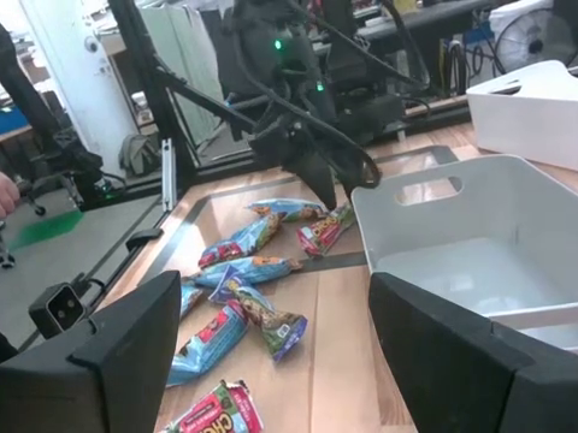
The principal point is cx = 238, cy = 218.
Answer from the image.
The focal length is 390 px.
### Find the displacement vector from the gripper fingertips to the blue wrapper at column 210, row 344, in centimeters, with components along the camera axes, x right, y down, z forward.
(-3.4, 8.5, 21.3)

